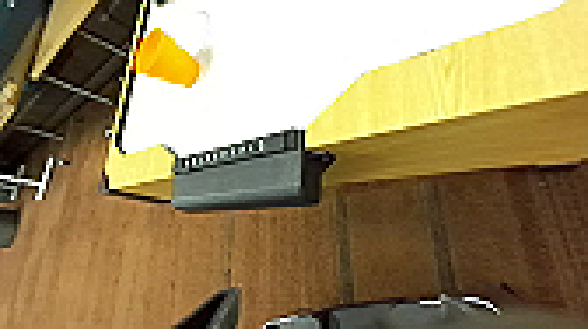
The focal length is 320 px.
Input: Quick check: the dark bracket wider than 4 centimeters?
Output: Yes.
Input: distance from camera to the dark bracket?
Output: 34.7 centimeters.
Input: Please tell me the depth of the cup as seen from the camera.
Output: 46.1 centimeters.
